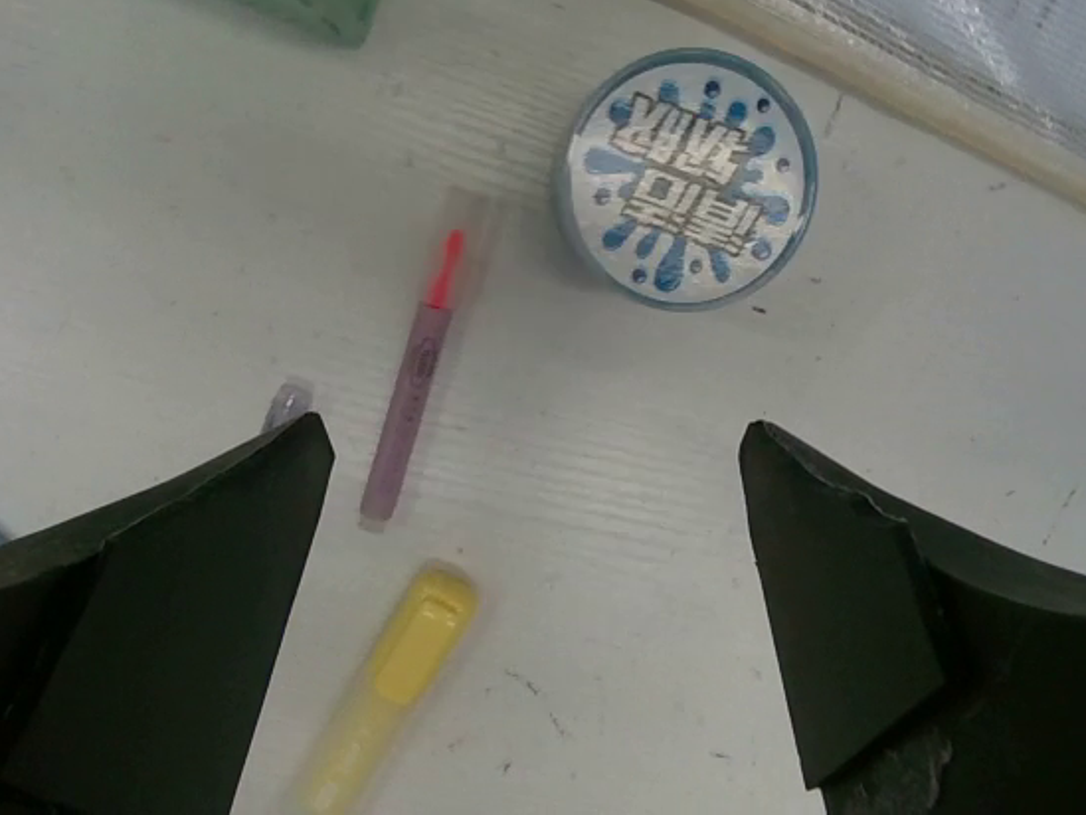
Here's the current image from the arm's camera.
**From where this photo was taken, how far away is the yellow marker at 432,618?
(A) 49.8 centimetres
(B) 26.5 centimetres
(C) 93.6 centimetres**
(B)

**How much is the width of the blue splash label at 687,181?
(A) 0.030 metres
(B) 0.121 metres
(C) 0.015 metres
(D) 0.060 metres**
(D)

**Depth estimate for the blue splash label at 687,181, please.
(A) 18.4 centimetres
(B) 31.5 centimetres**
(A)

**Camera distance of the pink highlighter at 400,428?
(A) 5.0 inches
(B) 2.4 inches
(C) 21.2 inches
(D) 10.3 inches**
(D)

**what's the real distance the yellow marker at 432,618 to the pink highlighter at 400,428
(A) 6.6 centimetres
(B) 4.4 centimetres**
(A)

